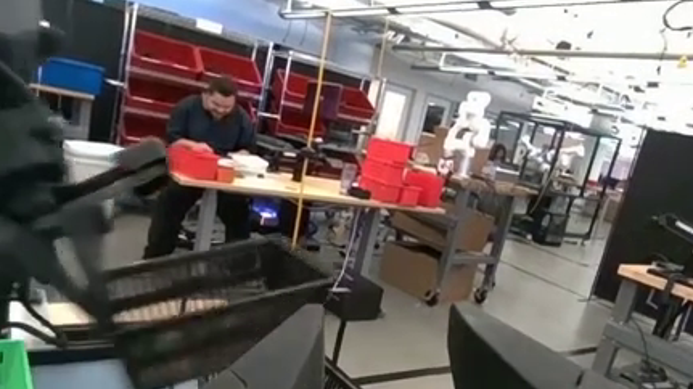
Does the camera see pixel column 184, row 29 from a shorter distance than pixel column 4, row 159? Answer: no
depth of pixel column 143, row 118
Answer in metres. Round it. Digits only. Answer: 3.8
Which sits further from the lens, pixel column 193, row 7 or pixel column 377, row 182? Answer: pixel column 193, row 7
Which is closer to the camera if you compare pixel column 365, row 176 and pixel column 505, row 116? Answer: pixel column 365, row 176
